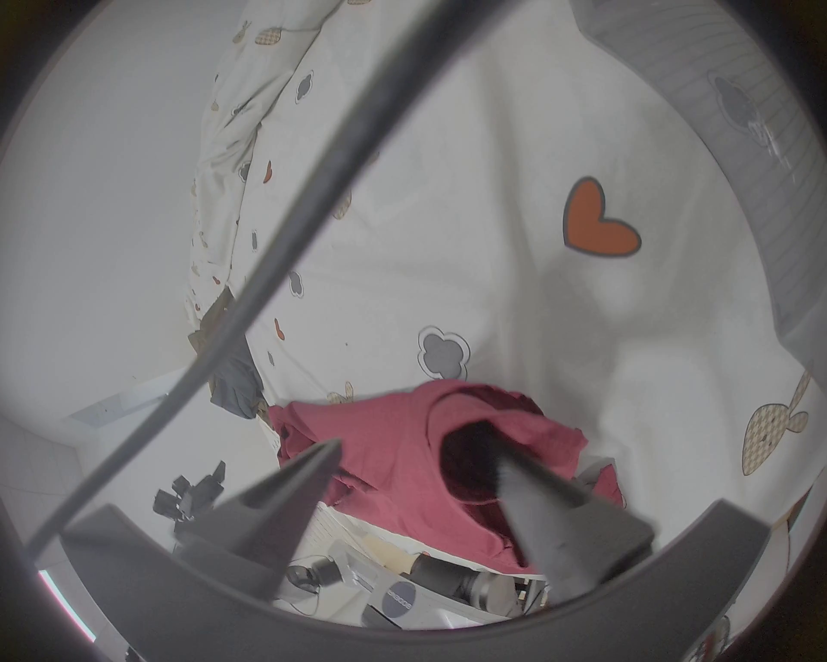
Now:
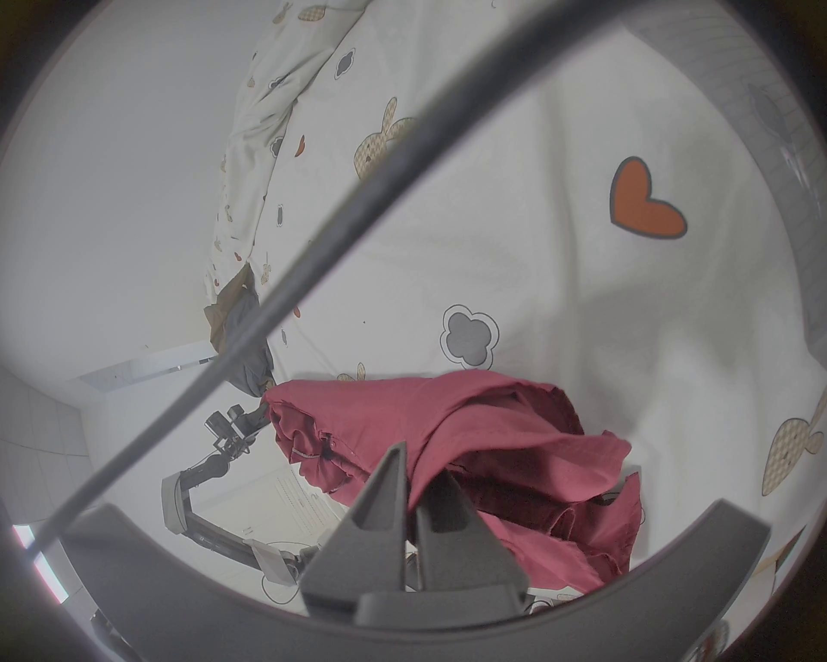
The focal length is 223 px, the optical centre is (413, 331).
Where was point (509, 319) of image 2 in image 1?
[476, 336]
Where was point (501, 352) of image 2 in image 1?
[474, 367]
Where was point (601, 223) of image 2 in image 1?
[555, 247]
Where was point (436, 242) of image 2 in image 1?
[404, 269]
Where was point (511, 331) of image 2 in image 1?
[479, 346]
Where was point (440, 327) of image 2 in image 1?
[416, 347]
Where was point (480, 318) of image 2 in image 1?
[451, 338]
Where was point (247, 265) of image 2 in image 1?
[226, 289]
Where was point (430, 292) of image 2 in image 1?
[404, 315]
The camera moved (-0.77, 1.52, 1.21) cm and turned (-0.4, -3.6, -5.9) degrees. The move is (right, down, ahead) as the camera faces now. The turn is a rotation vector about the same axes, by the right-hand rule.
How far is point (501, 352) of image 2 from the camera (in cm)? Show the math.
Same point in image 1: (474, 367)
Lens distortion: small
Without the rotation = (474, 367) rotated by (0.4, 3.6, 5.9) degrees = (485, 373)
Parallax in y = 373 - 352 = 21 px
Pixels from centre = 373 - 331 = 42 px
Depth = (focal length * move down - pixels from centre * move ahead) / parallax = (223 * 1.52 - 42 * 1.21) / 21 = (338.96 - 50.82) / 21 = 288.14 / 21 = 13.7 cm
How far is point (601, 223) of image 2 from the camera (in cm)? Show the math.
Same point in image 1: (555, 247)
Lens distortion: too large to triangulate
Depth ~ 8.2 cm
